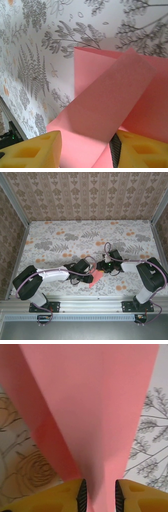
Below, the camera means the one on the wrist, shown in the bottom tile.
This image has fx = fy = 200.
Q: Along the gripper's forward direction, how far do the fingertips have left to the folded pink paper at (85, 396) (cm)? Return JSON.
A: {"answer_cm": 3.5}
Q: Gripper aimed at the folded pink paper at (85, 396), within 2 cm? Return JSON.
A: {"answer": false}
